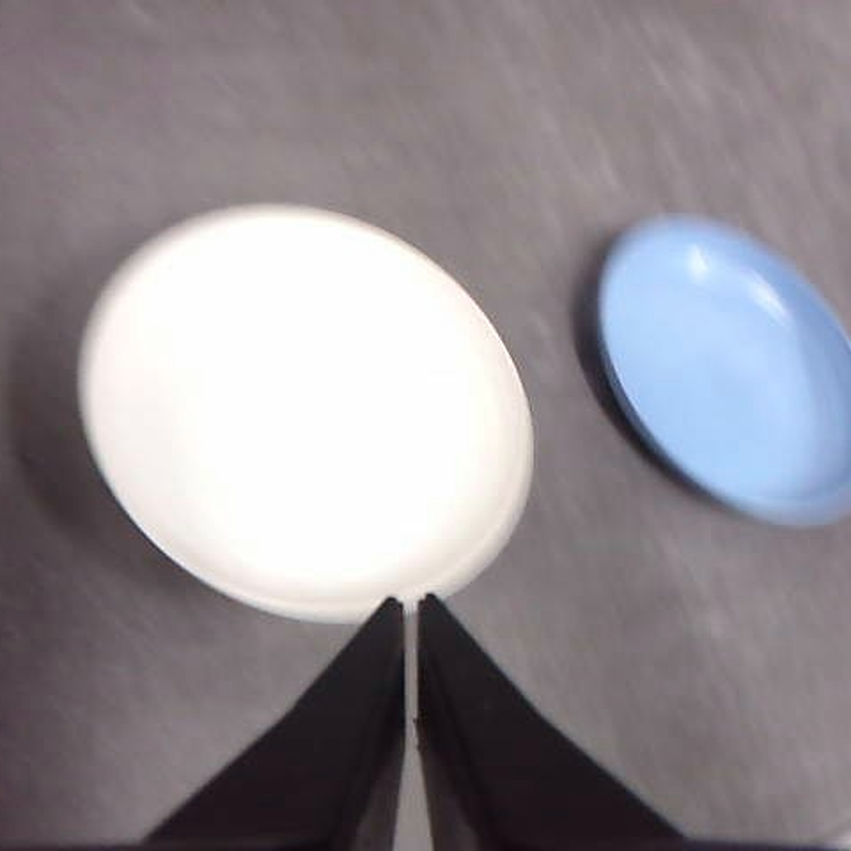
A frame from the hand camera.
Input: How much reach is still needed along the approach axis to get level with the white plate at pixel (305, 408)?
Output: approx. 9.9 in
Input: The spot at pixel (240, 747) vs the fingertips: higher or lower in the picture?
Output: lower
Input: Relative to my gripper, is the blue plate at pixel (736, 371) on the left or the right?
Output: right
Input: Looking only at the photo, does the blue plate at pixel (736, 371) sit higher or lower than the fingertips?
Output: higher
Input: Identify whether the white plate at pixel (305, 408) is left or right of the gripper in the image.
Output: left
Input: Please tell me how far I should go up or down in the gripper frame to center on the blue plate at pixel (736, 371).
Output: down 2.9 in
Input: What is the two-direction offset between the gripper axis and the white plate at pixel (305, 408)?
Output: left 2.0 in; down 2.1 in
